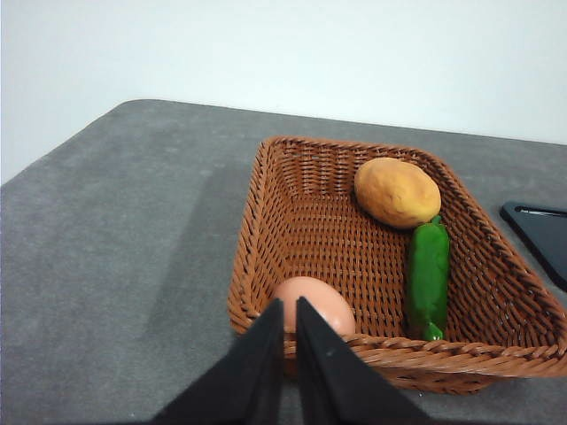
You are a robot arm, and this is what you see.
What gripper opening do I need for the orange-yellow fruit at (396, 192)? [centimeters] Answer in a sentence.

To fit around the orange-yellow fruit at (396, 192), the fingers should spread 6.1 cm.

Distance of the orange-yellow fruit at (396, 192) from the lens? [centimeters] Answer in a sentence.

The estimated depth of the orange-yellow fruit at (396, 192) from the camera is 36.1 cm.

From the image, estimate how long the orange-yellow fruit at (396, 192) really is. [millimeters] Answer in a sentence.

A ruler laid along the orange-yellow fruit at (396, 192) would read about 87 mm.

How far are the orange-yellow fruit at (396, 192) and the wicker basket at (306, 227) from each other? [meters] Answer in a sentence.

Measured point to point, the orange-yellow fruit at (396, 192) and the wicker basket at (306, 227) are 0.090 m apart.

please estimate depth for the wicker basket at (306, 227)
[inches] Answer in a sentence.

Seen from the camera, the wicker basket at (306, 227) lies at a depth of 15.2 in.

